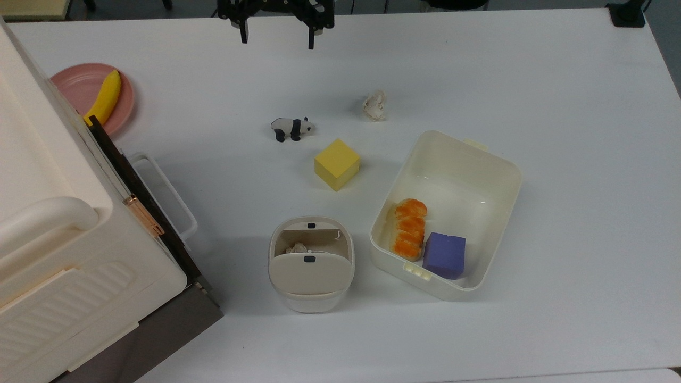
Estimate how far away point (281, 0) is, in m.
0.586
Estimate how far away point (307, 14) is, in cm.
61.2
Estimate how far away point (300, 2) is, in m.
0.595
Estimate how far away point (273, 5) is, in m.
0.600
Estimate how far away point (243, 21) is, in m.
0.633
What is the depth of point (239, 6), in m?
0.626
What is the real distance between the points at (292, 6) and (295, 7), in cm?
0.4
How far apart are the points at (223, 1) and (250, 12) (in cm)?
3.4
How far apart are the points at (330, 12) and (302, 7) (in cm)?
4.1
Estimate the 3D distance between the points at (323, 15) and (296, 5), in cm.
3.7
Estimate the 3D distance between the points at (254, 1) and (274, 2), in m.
0.024
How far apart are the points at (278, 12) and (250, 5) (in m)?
0.037
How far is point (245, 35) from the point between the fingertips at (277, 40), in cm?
4.6
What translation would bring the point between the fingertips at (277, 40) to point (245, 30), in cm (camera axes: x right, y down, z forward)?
-4.1, -0.6, -2.4
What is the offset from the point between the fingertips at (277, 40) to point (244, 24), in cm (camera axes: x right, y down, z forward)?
-4.0, -1.0, -3.4
